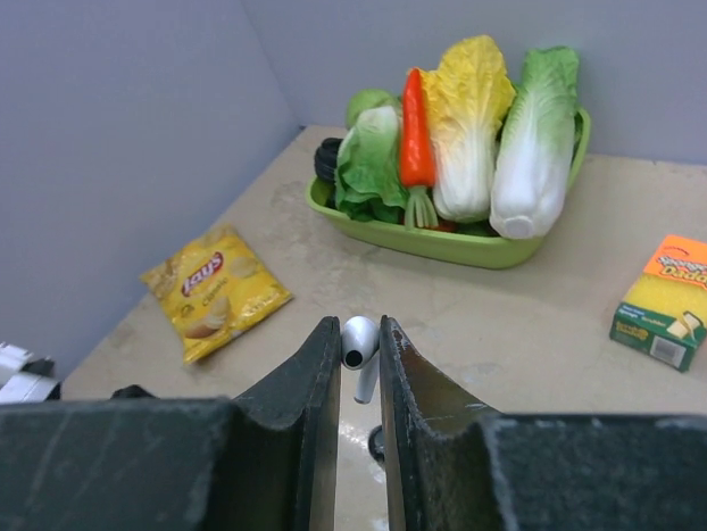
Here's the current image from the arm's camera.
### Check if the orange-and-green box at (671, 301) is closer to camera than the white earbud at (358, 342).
No

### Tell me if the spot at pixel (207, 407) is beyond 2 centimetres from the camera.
Yes

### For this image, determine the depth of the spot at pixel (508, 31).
About 57.9 centimetres

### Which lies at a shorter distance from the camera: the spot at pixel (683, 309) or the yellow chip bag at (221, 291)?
The spot at pixel (683, 309)

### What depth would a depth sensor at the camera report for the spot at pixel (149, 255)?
About 78.9 centimetres

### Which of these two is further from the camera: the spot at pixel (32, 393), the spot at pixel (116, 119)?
The spot at pixel (116, 119)

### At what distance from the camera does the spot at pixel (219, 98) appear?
About 82.3 centimetres

